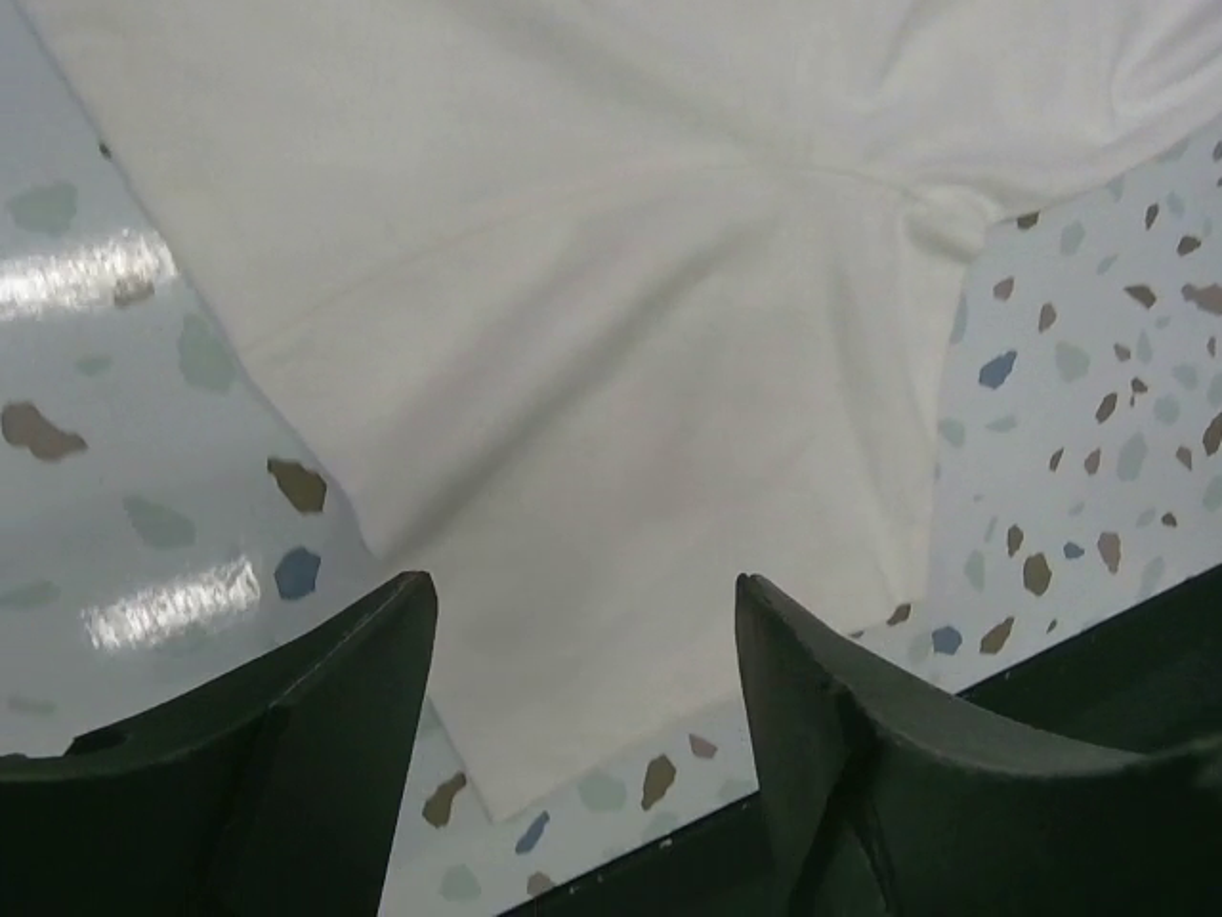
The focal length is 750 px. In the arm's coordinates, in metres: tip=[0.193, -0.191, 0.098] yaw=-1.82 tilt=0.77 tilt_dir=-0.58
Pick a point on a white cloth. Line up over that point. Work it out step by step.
White cloth: pixel (587, 277)
Going straight down, the gripper lands at: (509, 510)
Offset right in the image: about 0.023 m
Offset up in the image: about 0.070 m
Image right, in the arm's axes = (cos(yaw), sin(yaw)) = (cos(-1.82), sin(-1.82)) = (-0.247, -0.969)
Image up, in the arm's axes = (-sin(yaw), cos(yaw)) = (0.969, -0.247)
Move = offset right * image right + offset up * image up = 0.023 * (-0.247, -0.969) + 0.070 * (0.969, -0.247) = (0.062, -0.040) m
New position = tip + move = (0.193, -0.191) + (0.062, -0.040) = (0.255, -0.231) m
Length of the move = sqrt(0.062^2 + (-0.040)^2) = 0.074 m
Lined up before moving (within 0.02 m)? 0.074 >= 0.02, so no
